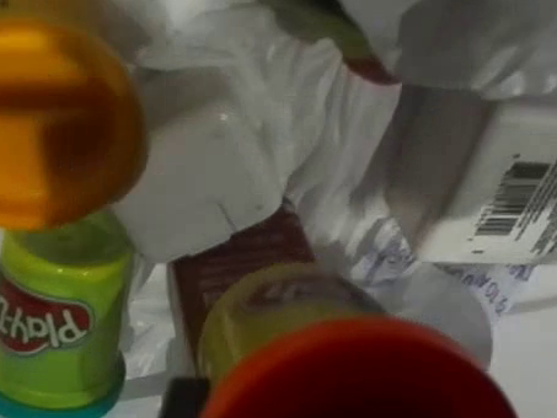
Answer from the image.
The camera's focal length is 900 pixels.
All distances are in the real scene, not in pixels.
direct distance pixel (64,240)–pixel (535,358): 22.4 centimetres
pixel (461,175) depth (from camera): 26.4 centimetres
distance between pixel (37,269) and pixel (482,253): 13.3 centimetres
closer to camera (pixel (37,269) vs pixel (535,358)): pixel (37,269)
